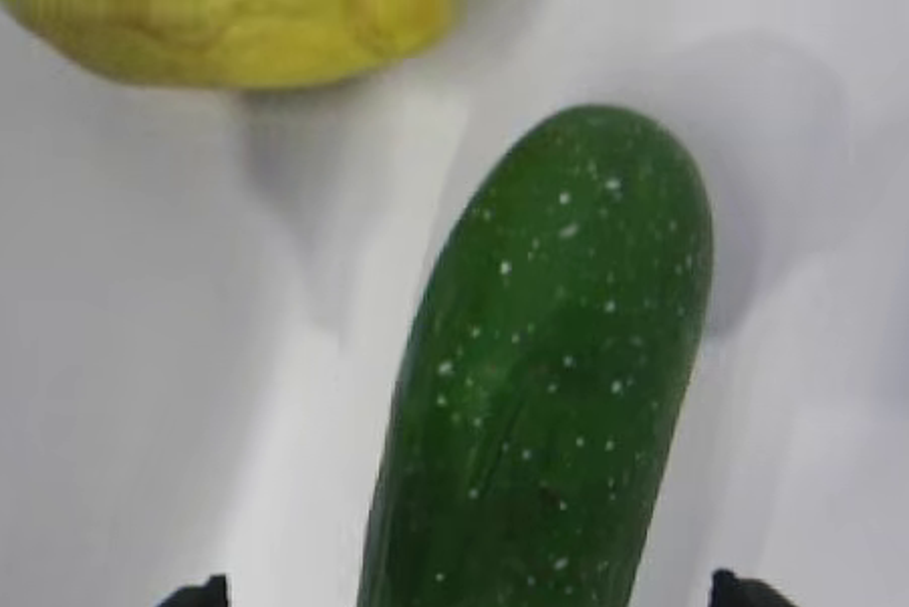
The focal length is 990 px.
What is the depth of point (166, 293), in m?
0.18
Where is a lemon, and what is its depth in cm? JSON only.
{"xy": [228, 35], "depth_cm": 13.2}
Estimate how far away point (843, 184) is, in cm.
17.0
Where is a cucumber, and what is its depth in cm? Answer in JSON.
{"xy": [529, 541], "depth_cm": 14.3}
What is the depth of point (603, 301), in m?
0.14
